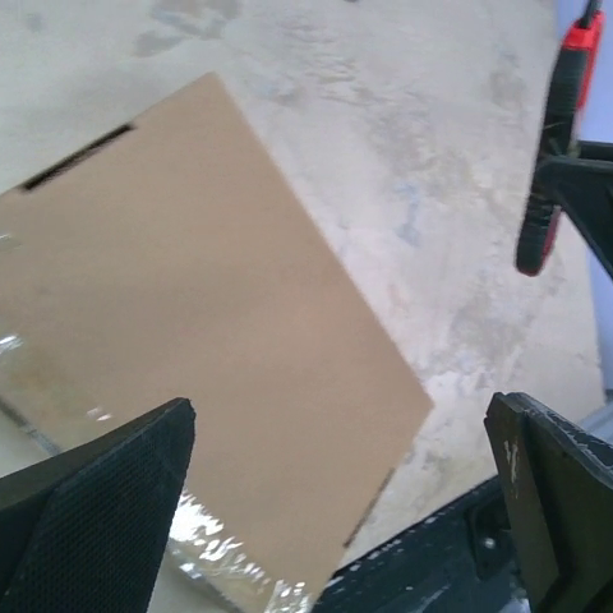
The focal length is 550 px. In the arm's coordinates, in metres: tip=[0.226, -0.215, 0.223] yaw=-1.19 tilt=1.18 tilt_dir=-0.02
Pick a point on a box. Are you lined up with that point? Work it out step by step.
Box: at (139, 284)
Spot straight below the gripper: (92, 401)
Gap right in the picture ~ -0.004 m
Gap up in the picture ~ 0.054 m
Picture right, in the arm's axes = (cos(yaw), sin(yaw)) = (cos(-1.19), sin(-1.19)) = (0.372, -0.928)
Picture up, in the arm's axes = (-sin(yaw), cos(yaw)) = (0.928, 0.372)
Move = gap right * picture right + gap up * picture up = -0.004 * (0.372, -0.928) + 0.054 * (0.928, 0.372) = (0.049, 0.024) m
Goal = tip + move = (0.226, -0.215) + (0.049, 0.024) = (0.275, -0.191) m
Length of the move = sqrt(0.049**2 + 0.024**2) = 0.055 m
Lined up (within 0.02 m)? 0.055 >= 0.02, so no
